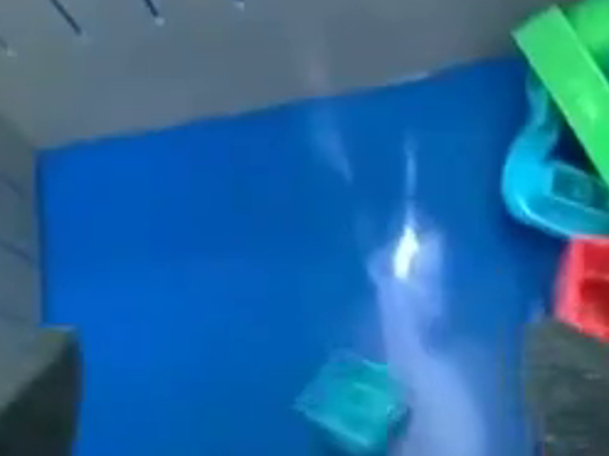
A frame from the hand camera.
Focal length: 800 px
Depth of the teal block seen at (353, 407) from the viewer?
about 320 mm
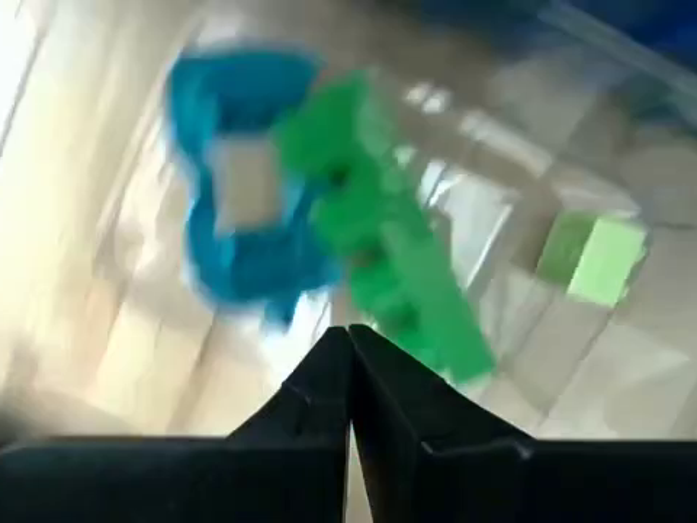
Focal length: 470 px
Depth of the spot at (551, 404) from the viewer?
about 228 mm
